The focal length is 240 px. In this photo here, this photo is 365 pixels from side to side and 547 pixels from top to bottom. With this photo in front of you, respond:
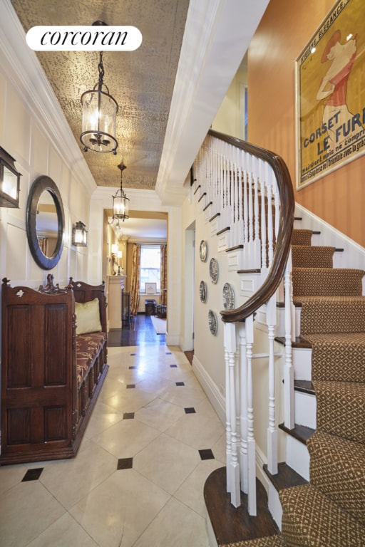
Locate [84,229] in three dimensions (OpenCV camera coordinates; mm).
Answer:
(-1564, -700, 3854)

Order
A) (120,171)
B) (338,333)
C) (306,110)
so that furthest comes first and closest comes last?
1. (120,171)
2. (306,110)
3. (338,333)

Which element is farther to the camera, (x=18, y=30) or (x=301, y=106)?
(x=301, y=106)

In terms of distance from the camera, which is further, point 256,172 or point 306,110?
point 306,110

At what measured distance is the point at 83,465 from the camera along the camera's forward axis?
181 centimetres

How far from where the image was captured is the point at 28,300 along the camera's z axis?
1.86 m

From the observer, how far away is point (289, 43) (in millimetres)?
3105

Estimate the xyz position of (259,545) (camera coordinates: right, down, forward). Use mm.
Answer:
(331, 1162, 1032)

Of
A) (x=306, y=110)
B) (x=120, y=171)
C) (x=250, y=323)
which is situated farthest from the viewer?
(x=120, y=171)

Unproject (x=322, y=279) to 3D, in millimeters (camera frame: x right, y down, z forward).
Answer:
(1165, 50, 2008)

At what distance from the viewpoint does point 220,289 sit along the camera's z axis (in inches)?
102

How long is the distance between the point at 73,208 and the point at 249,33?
315 centimetres

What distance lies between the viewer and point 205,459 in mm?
1884

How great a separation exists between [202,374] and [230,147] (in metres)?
2.68

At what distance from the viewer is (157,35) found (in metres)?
1.75

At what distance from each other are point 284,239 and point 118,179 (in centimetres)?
399

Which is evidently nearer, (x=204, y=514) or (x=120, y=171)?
(x=204, y=514)

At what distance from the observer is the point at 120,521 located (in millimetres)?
1377

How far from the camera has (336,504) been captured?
98 centimetres

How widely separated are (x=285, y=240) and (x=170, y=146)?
2.32 m

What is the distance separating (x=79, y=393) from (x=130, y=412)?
652 millimetres

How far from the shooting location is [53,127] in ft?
8.70

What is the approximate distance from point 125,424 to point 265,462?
137 centimetres
